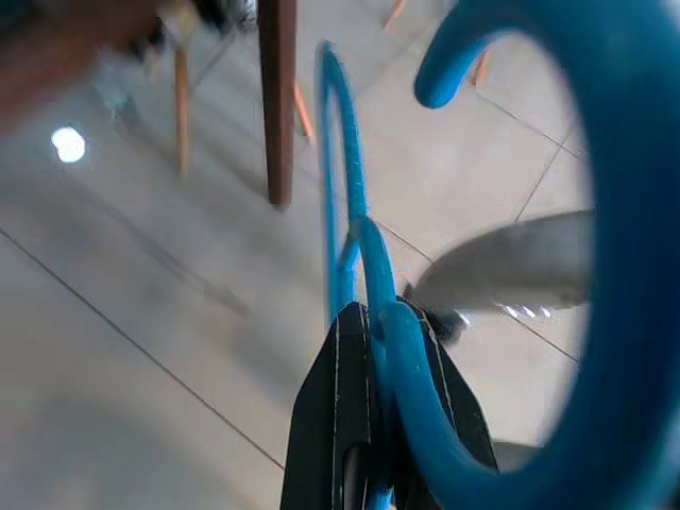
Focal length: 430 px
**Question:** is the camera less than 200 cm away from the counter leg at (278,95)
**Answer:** Yes.

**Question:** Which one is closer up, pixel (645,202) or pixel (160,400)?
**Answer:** pixel (645,202)

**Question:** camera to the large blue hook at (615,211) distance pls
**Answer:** About 4.5 cm.

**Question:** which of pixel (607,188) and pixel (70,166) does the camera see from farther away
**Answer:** That's pixel (70,166).

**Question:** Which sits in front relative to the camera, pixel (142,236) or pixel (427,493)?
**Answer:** That's pixel (427,493).

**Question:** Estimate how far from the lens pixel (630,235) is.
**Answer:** Its depth is about 4.4 cm.

